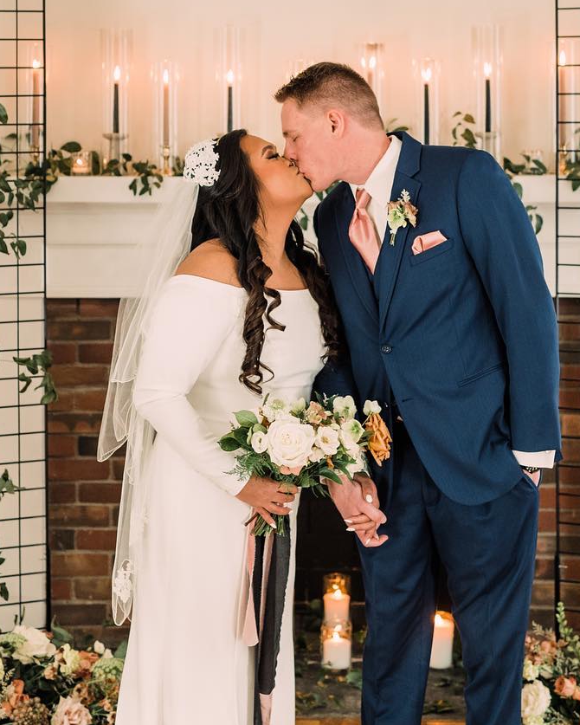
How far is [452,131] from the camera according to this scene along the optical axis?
4206 mm

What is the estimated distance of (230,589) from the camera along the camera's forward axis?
2.80 meters

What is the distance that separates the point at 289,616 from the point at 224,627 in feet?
0.82

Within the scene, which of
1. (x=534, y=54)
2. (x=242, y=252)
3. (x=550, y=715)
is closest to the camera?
(x=242, y=252)

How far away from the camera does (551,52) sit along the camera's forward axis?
4.21 metres

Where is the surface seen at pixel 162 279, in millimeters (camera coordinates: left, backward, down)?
(279, -2857, -183)

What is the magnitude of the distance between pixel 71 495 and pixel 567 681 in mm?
1832

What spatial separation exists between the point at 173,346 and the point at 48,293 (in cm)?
181

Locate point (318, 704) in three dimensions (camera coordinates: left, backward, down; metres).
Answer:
(-0.09, -4.21, 1.07)

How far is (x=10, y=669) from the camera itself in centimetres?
375

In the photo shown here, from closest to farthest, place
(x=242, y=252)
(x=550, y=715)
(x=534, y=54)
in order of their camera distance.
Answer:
(x=242, y=252), (x=550, y=715), (x=534, y=54)

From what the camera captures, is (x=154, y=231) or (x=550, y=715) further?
(x=550, y=715)

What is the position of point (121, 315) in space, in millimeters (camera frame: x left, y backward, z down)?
(381, -2966, -107)

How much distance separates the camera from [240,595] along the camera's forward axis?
2.80m

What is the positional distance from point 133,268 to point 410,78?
1.10 m

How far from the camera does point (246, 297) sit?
2.71 metres

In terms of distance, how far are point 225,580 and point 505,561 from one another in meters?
0.62

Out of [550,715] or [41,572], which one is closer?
[550,715]

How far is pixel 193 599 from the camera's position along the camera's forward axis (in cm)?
277

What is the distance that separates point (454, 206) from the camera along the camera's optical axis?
9.19ft

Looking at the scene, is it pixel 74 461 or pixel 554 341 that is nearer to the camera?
pixel 554 341

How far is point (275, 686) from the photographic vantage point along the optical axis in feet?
9.46

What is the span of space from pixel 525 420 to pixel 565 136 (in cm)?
168
